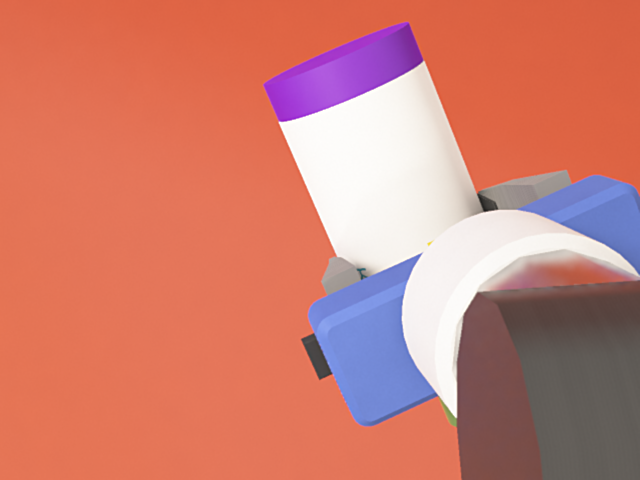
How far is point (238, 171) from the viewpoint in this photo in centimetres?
178.7

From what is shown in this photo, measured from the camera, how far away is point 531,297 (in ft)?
0.59

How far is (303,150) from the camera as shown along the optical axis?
379 mm

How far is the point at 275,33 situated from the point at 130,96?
309mm

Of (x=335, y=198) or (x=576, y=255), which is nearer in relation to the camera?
(x=576, y=255)

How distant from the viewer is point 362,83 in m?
0.36

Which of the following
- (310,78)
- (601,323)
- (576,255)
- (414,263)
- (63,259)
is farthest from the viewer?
(63,259)

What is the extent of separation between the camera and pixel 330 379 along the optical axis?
1.57 metres

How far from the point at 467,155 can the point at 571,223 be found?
153.8cm

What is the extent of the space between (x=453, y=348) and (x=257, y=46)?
1752 millimetres

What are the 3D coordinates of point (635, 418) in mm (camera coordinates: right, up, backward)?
(48, -27, -156)

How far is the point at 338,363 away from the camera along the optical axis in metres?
0.29

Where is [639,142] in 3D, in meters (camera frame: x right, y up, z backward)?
(0.574, 0.175, -1.838)

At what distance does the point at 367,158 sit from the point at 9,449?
1.27 metres

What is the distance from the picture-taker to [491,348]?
18.0 cm

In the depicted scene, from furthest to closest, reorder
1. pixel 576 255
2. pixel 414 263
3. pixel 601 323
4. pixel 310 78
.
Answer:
pixel 310 78, pixel 414 263, pixel 576 255, pixel 601 323

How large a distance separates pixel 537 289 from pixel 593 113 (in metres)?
1.76

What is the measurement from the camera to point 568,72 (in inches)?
75.92

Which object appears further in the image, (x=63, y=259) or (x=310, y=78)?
(x=63, y=259)

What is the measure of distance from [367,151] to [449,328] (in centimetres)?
12.8

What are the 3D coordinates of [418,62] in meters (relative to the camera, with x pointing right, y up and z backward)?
(0.036, 0.065, -0.375)

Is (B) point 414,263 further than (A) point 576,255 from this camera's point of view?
Yes

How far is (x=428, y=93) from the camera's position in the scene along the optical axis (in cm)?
37.6
